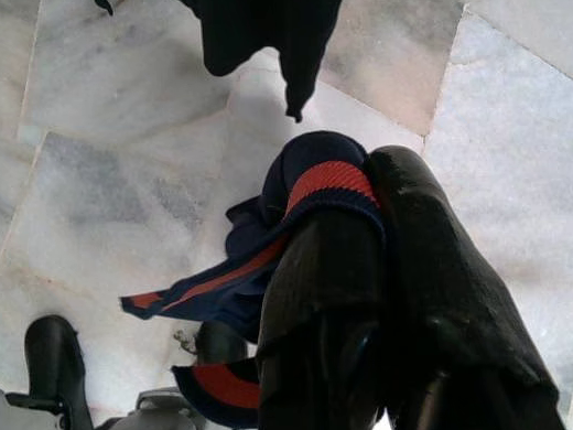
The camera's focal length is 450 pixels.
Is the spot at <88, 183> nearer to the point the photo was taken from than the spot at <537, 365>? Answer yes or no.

No

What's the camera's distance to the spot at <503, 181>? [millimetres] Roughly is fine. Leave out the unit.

688

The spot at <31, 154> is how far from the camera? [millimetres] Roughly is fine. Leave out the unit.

654

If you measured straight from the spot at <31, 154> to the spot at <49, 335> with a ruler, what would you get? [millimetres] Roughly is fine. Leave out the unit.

259

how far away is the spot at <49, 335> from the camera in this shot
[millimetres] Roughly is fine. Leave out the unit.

615

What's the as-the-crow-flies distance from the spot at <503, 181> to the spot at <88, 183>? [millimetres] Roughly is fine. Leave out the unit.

628

